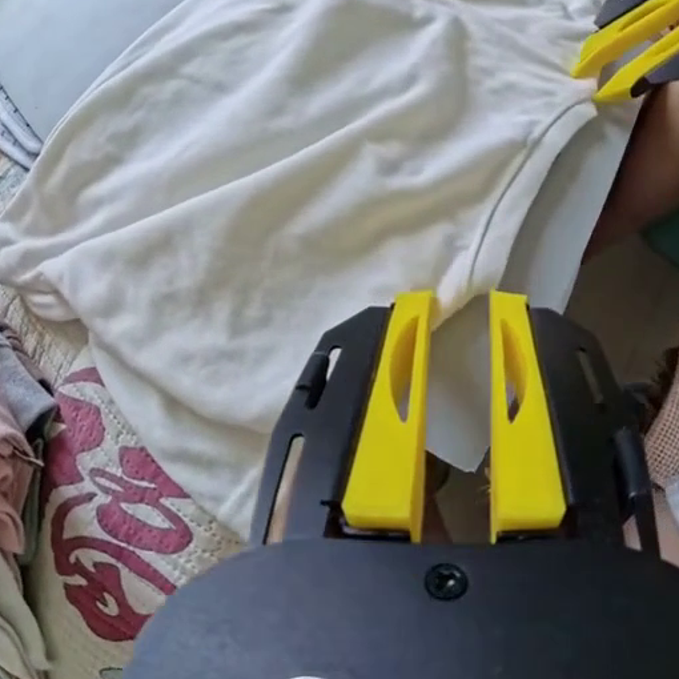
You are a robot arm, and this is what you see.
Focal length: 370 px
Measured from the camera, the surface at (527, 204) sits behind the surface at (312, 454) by 11 centimetres.
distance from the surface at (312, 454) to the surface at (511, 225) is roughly 18 centimetres
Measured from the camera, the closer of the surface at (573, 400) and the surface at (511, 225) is the surface at (573, 400).
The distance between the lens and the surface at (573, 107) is 20 centimetres.
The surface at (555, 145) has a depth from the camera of 20 centimetres.
